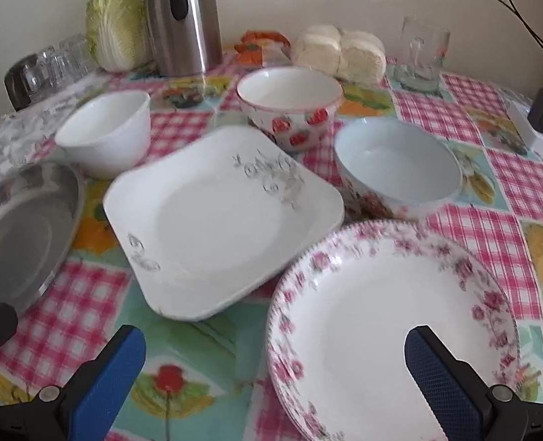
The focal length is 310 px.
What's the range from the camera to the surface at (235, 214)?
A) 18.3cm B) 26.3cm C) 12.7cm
B) 26.3cm

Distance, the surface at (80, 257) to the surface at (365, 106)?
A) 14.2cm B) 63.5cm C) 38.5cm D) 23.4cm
C) 38.5cm

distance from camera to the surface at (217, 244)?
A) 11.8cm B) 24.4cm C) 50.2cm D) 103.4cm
B) 24.4cm

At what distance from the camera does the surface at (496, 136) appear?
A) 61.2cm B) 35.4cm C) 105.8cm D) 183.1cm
B) 35.4cm

